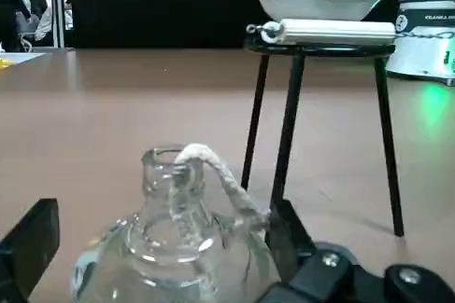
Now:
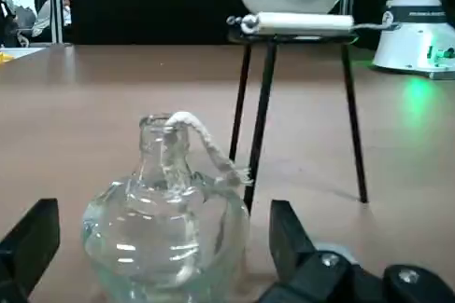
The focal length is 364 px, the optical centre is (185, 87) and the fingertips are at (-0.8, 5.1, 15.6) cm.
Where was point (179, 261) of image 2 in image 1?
out of view
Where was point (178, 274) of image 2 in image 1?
out of view
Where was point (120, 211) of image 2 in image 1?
[120, 266]
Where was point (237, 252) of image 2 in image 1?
out of view
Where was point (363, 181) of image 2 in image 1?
[400, 212]
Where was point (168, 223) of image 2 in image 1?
[178, 289]
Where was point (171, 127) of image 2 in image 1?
[183, 166]
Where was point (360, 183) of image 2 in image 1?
[394, 213]
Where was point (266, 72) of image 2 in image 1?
[292, 90]
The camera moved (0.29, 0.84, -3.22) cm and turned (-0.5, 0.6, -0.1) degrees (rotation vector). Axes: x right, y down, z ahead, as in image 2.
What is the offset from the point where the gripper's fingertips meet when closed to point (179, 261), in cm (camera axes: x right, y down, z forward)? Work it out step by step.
Match in image 1: out of view, so can't triangulate
Estimated depth ~ 15.2 cm
Right of the camera = (x - centre x) * depth / focal length = (179 - 185) * 15.2 / 364 = -0.3 cm
Down from the camera = (y - centre y) * depth / focal length = (261 - 87) * 15.2 / 364 = 7.3 cm
From the fingertips = (right, down, depth) - fingertips = (-0.3, 7.3, 15.2) - (-0.8, 5.1, 15.6) = (0.5, 2.2, -0.4) cm
Between the fingers? no
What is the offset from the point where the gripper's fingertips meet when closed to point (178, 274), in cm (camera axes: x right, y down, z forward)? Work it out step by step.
Match in image 1: out of view, so can't triangulate
Estimated depth ~ 15.0 cm
Right of the camera = (x - centre x) * depth / focal length = (178 - 185) * 15.0 / 364 = -0.3 cm
Down from the camera = (y - centre y) * depth / focal length = (274 - 87) * 15.0 / 364 = 7.7 cm
From the fingertips = (right, down, depth) - fingertips = (-0.3, 7.7, 15.0) - (-0.8, 5.1, 15.6) = (0.5, 2.6, -0.6) cm
Between the fingers? no
